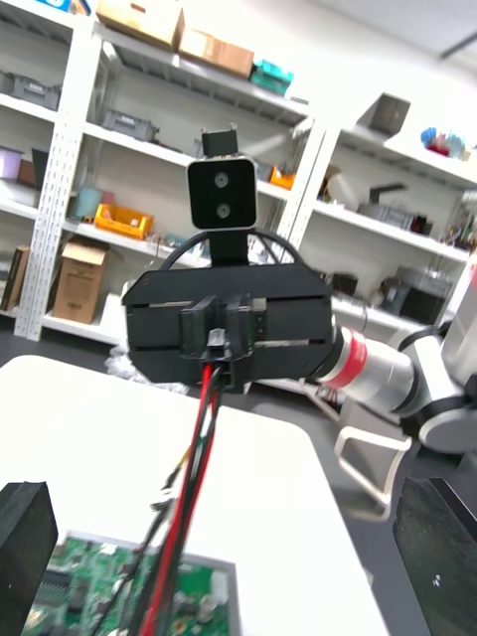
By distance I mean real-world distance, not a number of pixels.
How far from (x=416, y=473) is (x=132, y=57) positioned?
9.142ft

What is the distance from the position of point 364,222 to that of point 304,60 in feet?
3.380

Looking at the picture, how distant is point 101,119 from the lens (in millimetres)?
2193

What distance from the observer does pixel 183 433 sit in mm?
809

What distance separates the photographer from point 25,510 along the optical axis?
8.9cm

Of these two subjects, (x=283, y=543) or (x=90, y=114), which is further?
(x=90, y=114)

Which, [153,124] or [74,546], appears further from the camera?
[153,124]

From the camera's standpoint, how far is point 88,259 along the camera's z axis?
2251 mm

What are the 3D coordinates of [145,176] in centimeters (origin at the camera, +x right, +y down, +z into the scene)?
(-55.6, -87.2, 241.5)

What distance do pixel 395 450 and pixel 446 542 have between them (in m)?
1.294

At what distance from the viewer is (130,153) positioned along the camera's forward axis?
7.795 feet

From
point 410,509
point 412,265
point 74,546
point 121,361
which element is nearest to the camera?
point 410,509

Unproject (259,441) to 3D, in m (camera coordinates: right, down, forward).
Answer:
(0.056, 0.283, 0.879)

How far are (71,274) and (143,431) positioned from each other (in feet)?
5.831

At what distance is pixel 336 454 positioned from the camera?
1245 mm

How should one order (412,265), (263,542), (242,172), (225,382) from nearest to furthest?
(225,382), (242,172), (263,542), (412,265)

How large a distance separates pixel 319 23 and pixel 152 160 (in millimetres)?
1278

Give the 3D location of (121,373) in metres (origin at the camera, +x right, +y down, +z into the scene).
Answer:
(-0.603, 0.302, 2.073)

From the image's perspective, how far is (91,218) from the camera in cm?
234.5

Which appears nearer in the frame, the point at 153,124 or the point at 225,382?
the point at 225,382

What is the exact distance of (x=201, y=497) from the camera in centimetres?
64.9

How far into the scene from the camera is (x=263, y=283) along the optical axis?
8.83 inches

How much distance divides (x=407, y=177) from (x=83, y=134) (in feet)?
6.797
